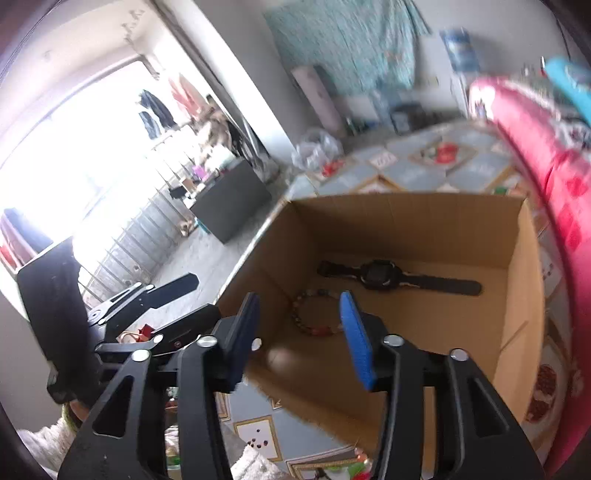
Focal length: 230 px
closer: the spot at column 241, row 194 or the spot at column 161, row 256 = the spot at column 241, row 194
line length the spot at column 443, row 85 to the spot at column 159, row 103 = 2.7 m
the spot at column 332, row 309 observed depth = 0.3 m
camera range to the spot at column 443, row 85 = 1.3 m
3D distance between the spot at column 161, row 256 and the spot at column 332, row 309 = 2.6 m
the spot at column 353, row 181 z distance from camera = 0.5 m
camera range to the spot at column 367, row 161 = 0.5 m
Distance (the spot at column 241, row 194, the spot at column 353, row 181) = 1.3 m
